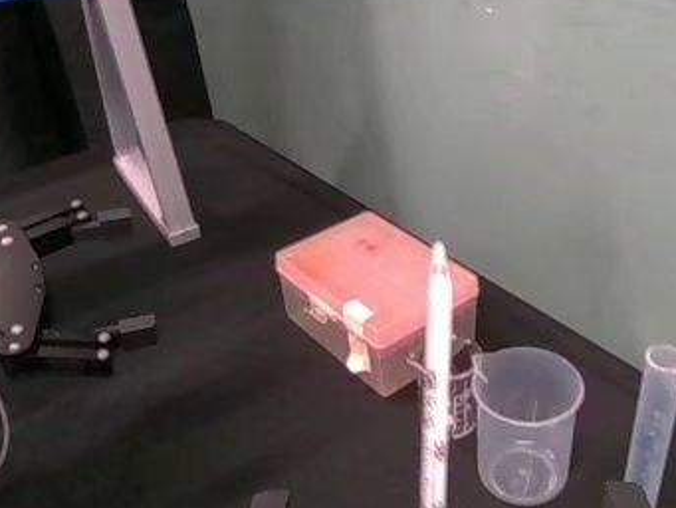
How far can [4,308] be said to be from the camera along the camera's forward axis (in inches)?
16.25

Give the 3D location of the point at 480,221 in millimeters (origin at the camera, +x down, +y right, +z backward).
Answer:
(-43, 188, -1014)

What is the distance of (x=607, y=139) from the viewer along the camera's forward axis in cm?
77.3

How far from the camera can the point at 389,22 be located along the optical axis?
100.0cm

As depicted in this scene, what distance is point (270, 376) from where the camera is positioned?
0.515m

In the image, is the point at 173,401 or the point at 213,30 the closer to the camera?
the point at 173,401

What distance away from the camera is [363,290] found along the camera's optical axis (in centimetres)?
49.5

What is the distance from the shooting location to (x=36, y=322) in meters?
0.411

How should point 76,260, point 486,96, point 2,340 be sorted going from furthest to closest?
point 486,96 → point 76,260 → point 2,340

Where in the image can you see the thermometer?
(433, 465)

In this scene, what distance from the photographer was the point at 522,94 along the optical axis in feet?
2.789

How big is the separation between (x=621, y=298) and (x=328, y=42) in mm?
571

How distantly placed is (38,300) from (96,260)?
0.241 meters

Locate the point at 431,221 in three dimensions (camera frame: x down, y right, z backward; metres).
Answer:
(-0.047, 0.134, -1.111)

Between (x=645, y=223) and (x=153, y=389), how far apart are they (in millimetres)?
517

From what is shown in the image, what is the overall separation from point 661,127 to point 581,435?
381mm

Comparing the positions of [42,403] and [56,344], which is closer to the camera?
[56,344]

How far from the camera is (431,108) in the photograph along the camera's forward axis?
1.001 m
